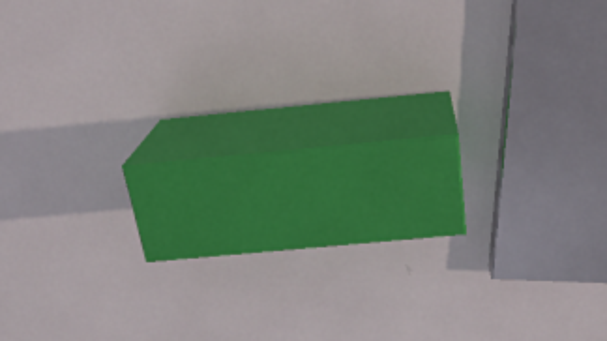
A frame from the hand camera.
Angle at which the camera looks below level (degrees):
65
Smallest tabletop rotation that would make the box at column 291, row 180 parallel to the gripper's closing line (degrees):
6
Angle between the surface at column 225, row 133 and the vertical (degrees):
0
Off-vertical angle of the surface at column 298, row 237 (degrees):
89
